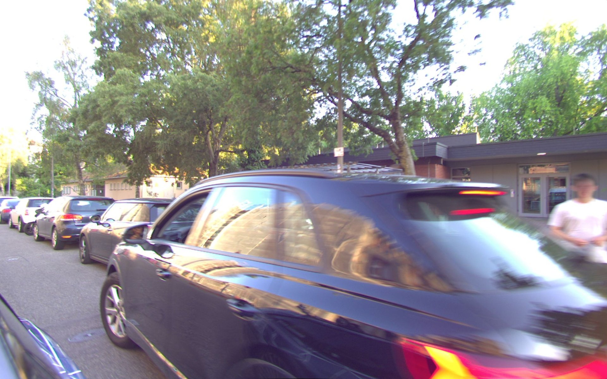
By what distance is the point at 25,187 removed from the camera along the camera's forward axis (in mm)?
53038

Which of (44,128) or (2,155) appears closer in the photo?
(44,128)

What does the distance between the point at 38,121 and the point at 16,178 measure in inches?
1792

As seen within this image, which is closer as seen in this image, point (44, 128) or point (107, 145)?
point (107, 145)

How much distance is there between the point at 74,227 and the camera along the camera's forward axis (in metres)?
8.44

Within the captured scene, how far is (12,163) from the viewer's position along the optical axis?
194 feet

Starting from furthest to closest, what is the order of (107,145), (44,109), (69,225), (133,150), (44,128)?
(44,109) → (44,128) → (133,150) → (107,145) → (69,225)

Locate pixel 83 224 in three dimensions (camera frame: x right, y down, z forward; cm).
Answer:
(-481, 79, 707)

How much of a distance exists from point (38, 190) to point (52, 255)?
59347 millimetres

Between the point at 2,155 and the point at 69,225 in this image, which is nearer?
the point at 69,225

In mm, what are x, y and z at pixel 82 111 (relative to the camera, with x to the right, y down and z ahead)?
(-10089, -3510, 14685)

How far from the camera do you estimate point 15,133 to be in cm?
6342

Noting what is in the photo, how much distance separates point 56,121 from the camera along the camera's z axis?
2553cm

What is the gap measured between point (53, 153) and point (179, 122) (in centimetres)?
1990

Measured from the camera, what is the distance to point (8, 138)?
193ft

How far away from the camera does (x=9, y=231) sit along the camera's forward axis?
13.5m

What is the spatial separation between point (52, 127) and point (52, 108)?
1.52m

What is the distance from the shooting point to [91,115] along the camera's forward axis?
51.7ft

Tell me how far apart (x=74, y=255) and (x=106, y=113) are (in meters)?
7.94

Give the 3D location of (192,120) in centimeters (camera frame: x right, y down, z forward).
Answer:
(-440, -274, 1306)

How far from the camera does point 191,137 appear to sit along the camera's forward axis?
13413 mm

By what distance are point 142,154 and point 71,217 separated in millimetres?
8434

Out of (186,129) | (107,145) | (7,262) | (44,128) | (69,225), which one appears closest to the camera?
(7,262)
